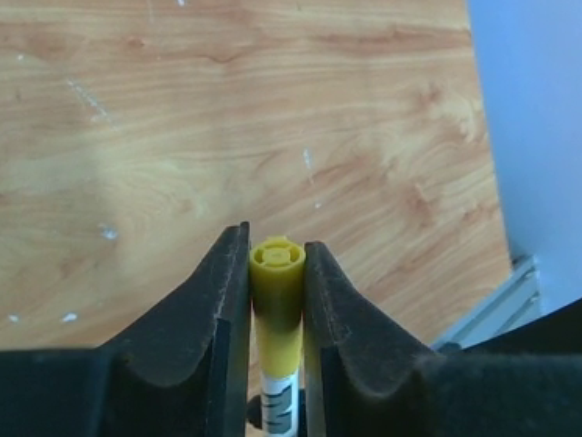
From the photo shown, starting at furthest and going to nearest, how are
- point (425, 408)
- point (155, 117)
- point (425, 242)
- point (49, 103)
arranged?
point (425, 242) → point (155, 117) → point (49, 103) → point (425, 408)

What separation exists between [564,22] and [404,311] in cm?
34.4

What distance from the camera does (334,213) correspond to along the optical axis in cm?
43.0

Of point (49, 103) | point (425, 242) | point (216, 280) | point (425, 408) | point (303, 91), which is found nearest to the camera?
point (425, 408)

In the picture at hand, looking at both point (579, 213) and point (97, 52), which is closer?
point (97, 52)

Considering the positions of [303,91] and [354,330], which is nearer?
[354,330]

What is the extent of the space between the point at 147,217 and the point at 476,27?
1.590ft

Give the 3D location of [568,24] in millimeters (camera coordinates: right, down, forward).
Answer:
(278, -194, 598)

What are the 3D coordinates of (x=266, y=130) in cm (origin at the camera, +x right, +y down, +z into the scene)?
(-1.6, -5.6, 38.1)

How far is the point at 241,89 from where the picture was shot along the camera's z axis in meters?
0.367

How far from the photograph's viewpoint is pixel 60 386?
3.4 centimetres

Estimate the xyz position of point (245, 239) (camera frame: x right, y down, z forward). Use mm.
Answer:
(-10, 5, 142)

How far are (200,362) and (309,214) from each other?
336 millimetres

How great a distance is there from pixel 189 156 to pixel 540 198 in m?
0.466

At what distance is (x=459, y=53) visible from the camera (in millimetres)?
590

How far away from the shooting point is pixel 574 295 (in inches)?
26.55

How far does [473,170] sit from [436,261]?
0.117 m

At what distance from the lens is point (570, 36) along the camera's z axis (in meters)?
0.601

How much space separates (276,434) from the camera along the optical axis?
0.179 m

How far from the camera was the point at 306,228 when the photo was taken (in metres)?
0.407

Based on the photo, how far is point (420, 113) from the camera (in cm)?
52.6

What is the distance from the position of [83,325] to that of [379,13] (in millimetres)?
339

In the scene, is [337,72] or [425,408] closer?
[425,408]
